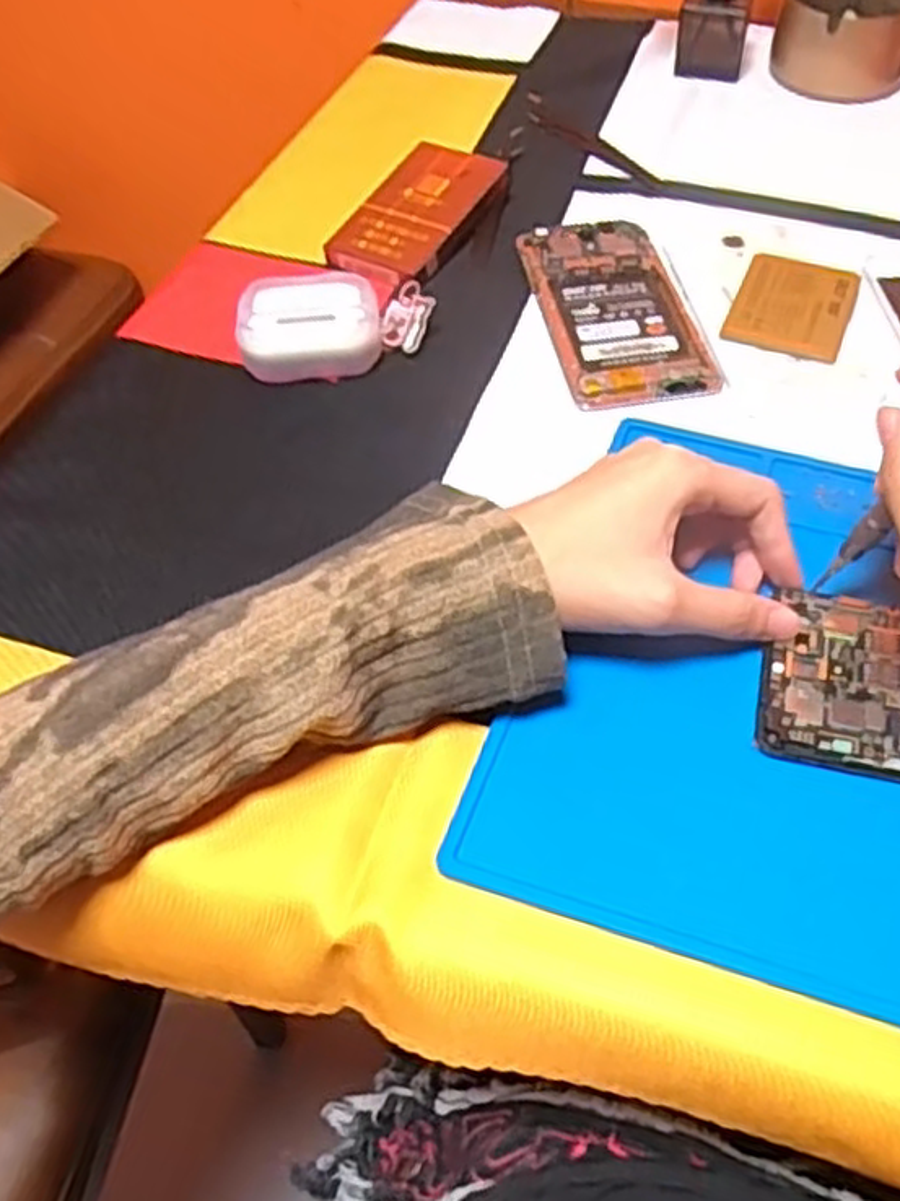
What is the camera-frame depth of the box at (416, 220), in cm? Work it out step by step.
Edges: (505, 160), (379, 294)
Actual size parallel to the image plane ~ 9.7 cm
Size in the image = sqrt((505 - 379)**2 + (294 - 160)**2) = 184 px
Focal length ~ 1040 px
Depth = focal length * actual size / size in the image = 1040 * 9.7 / 184 = 54.8 cm
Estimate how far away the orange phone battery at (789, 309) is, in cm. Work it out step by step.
Edges: (735, 293), (850, 321)
Actual size parallel to the image plane ~ 5.7 cm
Size in the image = sqrt((850 - 735)**2 + (321 - 293)**2) = 118 px
Depth = focal length * actual size / size in the image = 1040 * 5.7 / 118 = 50.2 cm
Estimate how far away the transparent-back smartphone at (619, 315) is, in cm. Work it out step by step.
Edges: (583, 223), (652, 402)
Actual size parallel to the image plane ~ 9.5 cm
Size in the image = sqrt((652 - 583)**2 + (402 - 223)**2) = 192 px
Depth = focal length * actual size / size in the image = 1040 * 9.5 / 192 = 51.5 cm
